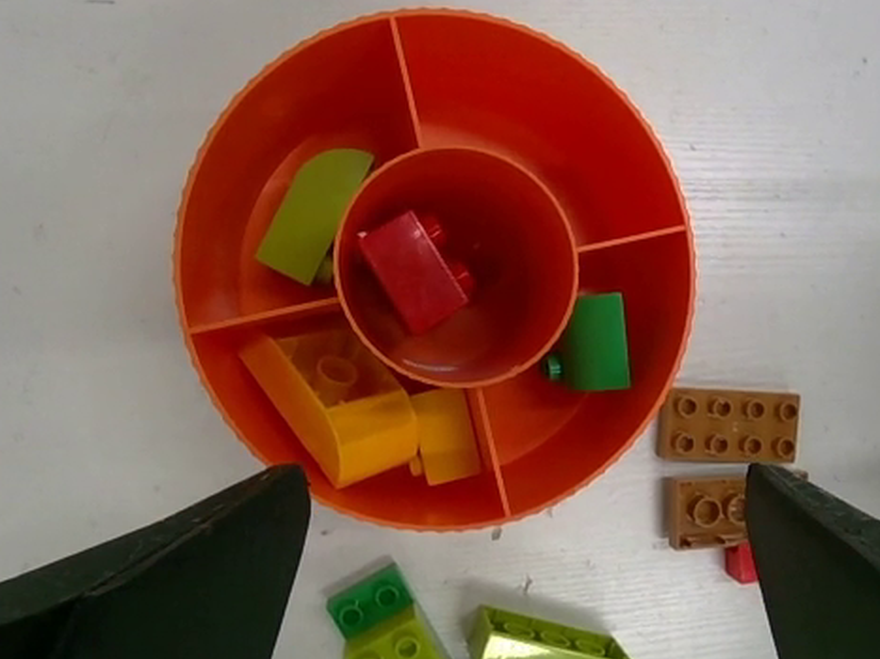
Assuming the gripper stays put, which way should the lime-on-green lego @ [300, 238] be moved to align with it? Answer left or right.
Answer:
right
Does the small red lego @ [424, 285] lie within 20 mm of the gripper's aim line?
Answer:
no
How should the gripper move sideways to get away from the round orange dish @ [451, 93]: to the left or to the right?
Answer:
right
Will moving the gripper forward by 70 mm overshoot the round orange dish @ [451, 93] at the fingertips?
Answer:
no
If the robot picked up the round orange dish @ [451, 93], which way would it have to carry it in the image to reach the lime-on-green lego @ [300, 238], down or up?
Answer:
down
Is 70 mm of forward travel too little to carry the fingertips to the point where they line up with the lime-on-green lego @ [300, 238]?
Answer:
yes
